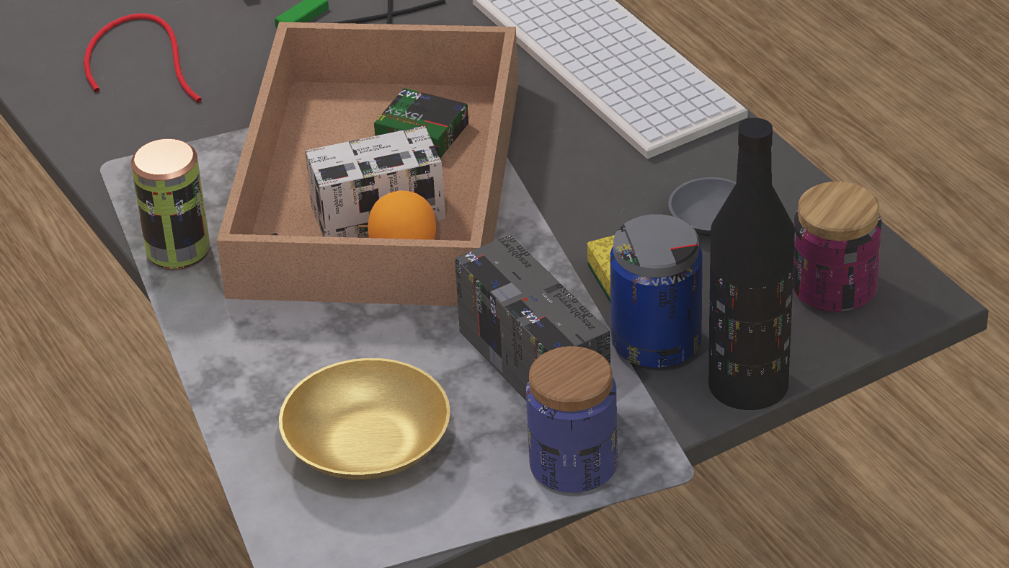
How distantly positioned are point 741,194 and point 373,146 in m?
0.49

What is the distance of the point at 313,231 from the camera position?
264.8 cm

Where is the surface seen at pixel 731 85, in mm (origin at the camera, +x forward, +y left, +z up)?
(4369, -386, 337)

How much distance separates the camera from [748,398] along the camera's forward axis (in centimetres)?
241.2

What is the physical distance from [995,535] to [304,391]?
1.43 metres

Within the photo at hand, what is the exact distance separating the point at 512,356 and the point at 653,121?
1.406ft

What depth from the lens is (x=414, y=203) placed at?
2.56m

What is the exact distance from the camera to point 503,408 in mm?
2435

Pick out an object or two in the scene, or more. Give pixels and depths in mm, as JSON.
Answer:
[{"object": "box", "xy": [427, 114], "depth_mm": 2750}, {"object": "can", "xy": [171, 204], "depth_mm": 2555}]

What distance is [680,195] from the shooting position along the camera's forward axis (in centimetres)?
265.4

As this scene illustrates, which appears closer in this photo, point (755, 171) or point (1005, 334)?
point (755, 171)

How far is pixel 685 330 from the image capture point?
2.44 metres

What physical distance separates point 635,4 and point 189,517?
4.665 ft

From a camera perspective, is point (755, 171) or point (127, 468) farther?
point (127, 468)

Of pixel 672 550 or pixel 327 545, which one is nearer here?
pixel 327 545

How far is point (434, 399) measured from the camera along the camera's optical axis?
2.41 meters

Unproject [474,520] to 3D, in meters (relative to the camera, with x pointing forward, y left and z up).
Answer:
(2.321, 0.027, -0.213)

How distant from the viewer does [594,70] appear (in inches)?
111.24
